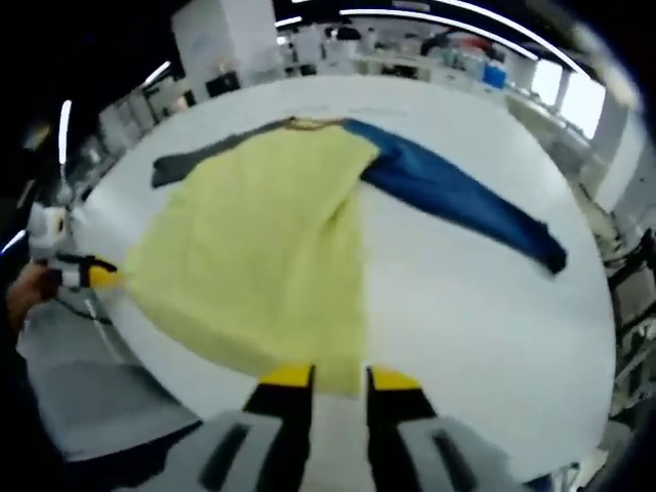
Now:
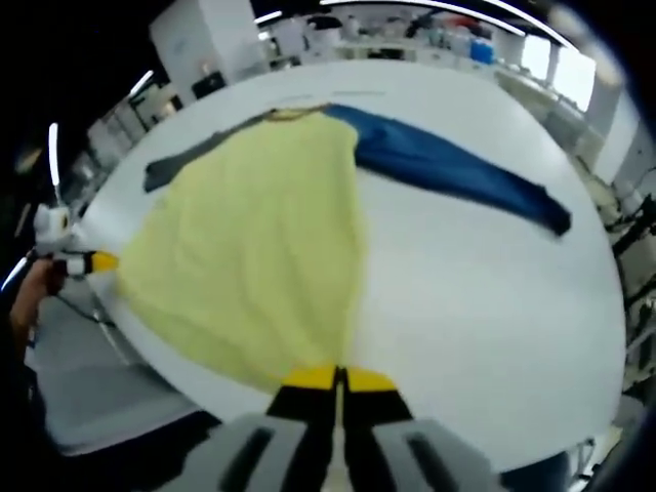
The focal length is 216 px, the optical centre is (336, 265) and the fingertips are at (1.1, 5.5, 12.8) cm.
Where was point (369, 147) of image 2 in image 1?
[383, 165]
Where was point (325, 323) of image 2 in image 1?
[334, 330]
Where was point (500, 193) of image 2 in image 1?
[502, 225]
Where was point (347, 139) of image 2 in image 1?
[364, 156]
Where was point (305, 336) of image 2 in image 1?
[316, 340]
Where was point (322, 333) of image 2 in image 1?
[332, 339]
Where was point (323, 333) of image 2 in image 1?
[333, 339]
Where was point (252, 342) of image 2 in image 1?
[265, 342]
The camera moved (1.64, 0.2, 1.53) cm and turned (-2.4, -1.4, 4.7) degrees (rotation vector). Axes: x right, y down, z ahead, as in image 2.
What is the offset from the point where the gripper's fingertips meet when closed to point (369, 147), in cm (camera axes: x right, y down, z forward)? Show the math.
Match in image 1: (383, 165)
Lens distortion: significant, but it mostly cancels in the depth
With the camera's turn undone = (383, 165) rotated by (2.4, 1.4, -4.7) degrees = (381, 149)
Parallax in x = 381 - 369 = 12 px
Pixels from centre = 381 - 336 = 45 px
Depth = (focal length · move right - pixels from centre · move ahead) / parallax = (216 · 1.64 - 45 · 1.53) / 12 = (354.24 - 68.85) / 12 = 285.39 / 12 = 23.8 cm
Right of the camera ≈ 4.2 cm
Down from the camera ≈ -14.7 cm
From the fingertips = (right, down, depth) - fingertips = (4.2, -14.7, 23.8) - (1.1, 5.5, 12.8) = (3.1, -20.2, 11.0) cm
Would the fingertips close on that exact spot? no
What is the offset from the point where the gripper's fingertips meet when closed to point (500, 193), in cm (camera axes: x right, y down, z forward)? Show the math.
Match in image 1: (502, 225)
Lens distortion: too large to triangulate
Depth by eye ≈ 17.9 cm
Right of the camera ≈ 18.3 cm
Down from the camera ≈ -8.1 cm
From the fingertips = (right, down, depth) - fingertips = (18.3, -8.1, 17.9) - (1.1, 5.5, 12.8) = (17.2, -13.6, 5.1) cm
Would the fingertips close on that exact spot? no
